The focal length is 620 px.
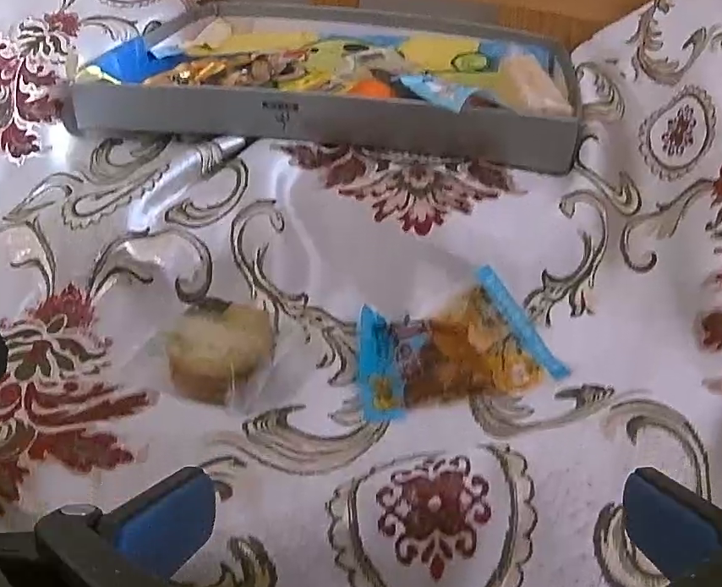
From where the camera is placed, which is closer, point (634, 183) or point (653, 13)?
point (634, 183)

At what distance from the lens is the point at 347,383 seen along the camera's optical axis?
0.899 feet

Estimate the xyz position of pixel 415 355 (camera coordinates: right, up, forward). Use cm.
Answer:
(2.3, -2.7, 27.1)

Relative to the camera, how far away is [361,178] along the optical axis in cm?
36.2

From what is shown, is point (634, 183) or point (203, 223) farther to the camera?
point (634, 183)

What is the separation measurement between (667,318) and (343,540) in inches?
7.20

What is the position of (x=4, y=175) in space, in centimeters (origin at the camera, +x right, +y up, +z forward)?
(-25.3, 8.5, 39.3)

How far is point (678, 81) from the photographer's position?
0.391 m

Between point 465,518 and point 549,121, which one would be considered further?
point 549,121

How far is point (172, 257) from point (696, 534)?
284mm

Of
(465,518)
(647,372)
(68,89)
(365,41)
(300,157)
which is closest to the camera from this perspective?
(465,518)

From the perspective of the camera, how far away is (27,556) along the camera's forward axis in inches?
2.91

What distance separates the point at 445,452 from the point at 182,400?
118mm

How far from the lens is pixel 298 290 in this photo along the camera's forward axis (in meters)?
0.322

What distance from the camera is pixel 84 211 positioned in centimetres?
33.5

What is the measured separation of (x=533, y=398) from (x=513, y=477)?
0.070 m

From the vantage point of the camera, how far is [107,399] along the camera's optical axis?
0.257 meters

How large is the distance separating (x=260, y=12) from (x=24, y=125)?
0.285 m

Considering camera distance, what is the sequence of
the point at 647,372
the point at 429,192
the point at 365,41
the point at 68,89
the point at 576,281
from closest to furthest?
the point at 647,372 < the point at 576,281 < the point at 429,192 < the point at 68,89 < the point at 365,41

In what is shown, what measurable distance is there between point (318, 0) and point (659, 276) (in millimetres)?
457

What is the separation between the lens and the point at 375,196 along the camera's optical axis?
352 millimetres

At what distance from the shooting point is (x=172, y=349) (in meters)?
0.268

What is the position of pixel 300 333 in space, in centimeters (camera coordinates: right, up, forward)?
(-2.9, -1.9, 30.3)
